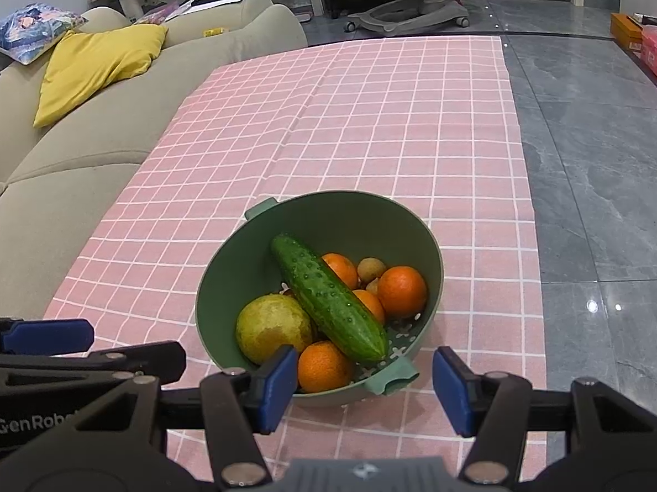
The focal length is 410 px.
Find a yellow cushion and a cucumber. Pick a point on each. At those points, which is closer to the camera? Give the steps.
Yellow cushion: pixel (85, 62), depth ~ 98.9 cm
Cucumber: pixel (334, 307), depth ~ 30.1 cm
Compare the depths: 30.1 < 98.9
Answer: cucumber
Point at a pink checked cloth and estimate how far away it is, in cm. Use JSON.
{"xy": [414, 120], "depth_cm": 57.9}
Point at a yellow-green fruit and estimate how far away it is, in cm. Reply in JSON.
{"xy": [272, 322], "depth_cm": 31.3}
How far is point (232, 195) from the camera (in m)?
0.53
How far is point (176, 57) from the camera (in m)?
1.03
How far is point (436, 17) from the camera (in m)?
1.83
